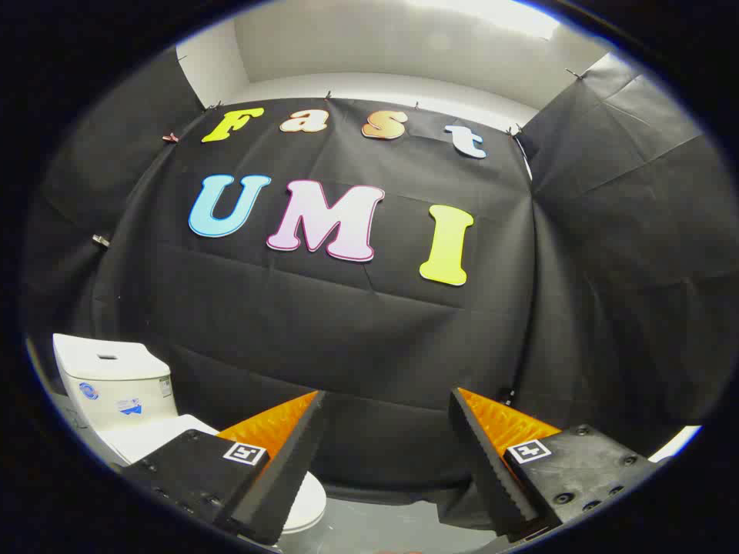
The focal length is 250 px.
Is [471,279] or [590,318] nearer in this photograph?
[590,318]

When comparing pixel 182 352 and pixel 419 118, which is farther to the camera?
pixel 419 118

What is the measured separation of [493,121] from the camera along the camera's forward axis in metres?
1.01

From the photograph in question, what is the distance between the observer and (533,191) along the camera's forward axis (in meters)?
0.81

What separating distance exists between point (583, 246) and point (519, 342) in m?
0.40

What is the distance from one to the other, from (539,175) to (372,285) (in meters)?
0.83

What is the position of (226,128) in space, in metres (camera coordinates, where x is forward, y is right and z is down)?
(1.001, -0.827, -0.955)

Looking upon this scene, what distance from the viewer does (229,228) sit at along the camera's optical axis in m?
0.80

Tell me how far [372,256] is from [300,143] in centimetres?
69.9

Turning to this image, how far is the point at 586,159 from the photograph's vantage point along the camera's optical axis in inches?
18.96

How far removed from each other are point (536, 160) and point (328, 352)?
45.05 inches

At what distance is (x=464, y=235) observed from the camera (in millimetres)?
780

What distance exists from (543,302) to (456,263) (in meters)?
0.31

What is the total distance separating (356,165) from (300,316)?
2.147 feet

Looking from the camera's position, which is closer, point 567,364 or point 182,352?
point 567,364

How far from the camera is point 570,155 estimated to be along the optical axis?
559mm

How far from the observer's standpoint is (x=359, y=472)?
0.55 metres

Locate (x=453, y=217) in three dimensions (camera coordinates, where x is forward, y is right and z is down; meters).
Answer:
(0.799, 0.278, -0.234)

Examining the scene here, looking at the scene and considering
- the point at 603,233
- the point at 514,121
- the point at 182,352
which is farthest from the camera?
the point at 514,121

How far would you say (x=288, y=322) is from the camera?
27.53 inches

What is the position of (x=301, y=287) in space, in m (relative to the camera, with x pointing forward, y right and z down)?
(0.731, -0.203, 0.034)

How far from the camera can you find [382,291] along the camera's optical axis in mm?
728

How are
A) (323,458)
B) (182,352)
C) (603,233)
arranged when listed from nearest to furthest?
(603,233)
(323,458)
(182,352)
